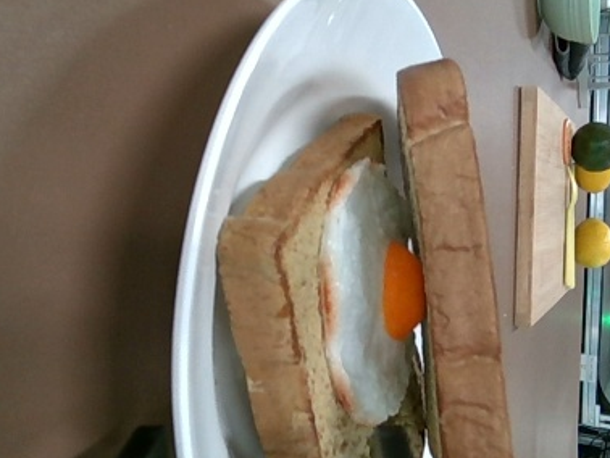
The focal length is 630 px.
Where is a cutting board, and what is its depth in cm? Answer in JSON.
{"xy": [543, 181], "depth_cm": 65.1}
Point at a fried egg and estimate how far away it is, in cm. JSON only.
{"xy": [371, 276], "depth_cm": 20.1}
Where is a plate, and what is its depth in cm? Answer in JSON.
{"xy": [328, 52], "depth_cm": 20.7}
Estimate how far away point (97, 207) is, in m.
0.15
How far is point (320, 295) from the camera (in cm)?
17.9
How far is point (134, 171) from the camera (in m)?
0.16
